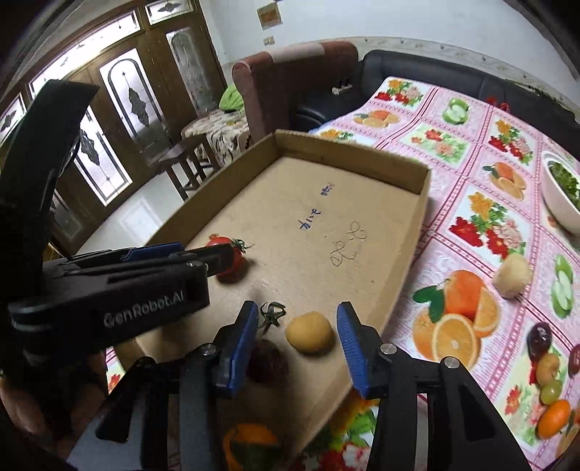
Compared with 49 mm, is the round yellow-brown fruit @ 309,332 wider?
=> No.
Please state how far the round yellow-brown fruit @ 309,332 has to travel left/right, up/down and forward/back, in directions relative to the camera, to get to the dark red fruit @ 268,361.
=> 25 mm to the left, 17 mm down and 6 mm back.
